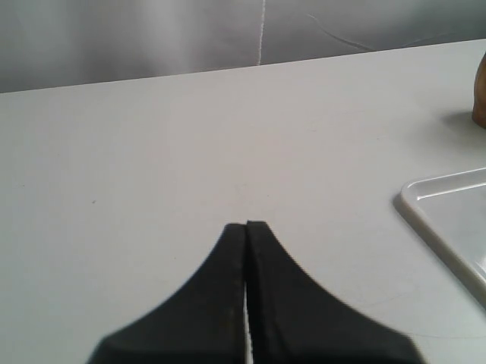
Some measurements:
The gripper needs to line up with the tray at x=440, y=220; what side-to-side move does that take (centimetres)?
18 cm to the right

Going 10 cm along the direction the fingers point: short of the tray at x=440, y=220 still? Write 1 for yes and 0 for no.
1

